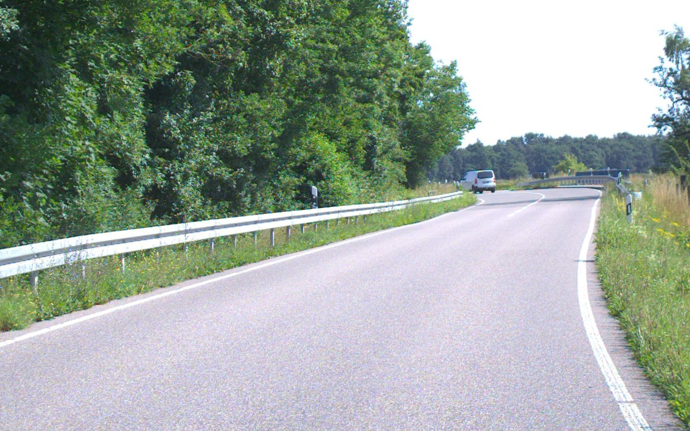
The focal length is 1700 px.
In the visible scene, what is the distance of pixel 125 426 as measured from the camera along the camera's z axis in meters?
10.2

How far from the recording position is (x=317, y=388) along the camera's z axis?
12.1 m

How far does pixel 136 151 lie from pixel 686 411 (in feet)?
72.4

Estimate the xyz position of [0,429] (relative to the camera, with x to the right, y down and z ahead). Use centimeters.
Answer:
(-205, 127, 1009)

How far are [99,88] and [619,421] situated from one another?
18.8 m

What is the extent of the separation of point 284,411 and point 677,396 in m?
2.87

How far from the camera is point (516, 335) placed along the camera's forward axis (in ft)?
52.6

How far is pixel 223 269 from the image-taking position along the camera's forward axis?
26.1 m

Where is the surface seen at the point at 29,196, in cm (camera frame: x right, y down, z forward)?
(-437, -26, 2346)

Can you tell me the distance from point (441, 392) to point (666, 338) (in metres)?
2.87

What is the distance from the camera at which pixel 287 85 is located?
44.2m

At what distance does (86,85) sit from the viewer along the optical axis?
27.1 m

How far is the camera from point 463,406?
11.2 metres

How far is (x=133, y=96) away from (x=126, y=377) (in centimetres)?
1872

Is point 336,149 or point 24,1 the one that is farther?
point 336,149

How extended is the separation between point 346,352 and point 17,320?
149 inches

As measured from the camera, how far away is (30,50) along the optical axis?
25051 mm

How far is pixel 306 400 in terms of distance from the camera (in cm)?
1141

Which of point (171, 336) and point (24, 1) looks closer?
point (171, 336)

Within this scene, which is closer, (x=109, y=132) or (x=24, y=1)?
(x=24, y=1)

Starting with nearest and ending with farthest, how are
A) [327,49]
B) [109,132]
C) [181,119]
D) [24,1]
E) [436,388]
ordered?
1. [436,388]
2. [24,1]
3. [109,132]
4. [181,119]
5. [327,49]

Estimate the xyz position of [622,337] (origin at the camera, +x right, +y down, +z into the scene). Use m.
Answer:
(2.62, 1.14, 16.04)

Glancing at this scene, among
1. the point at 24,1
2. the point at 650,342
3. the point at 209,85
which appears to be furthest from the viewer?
the point at 209,85
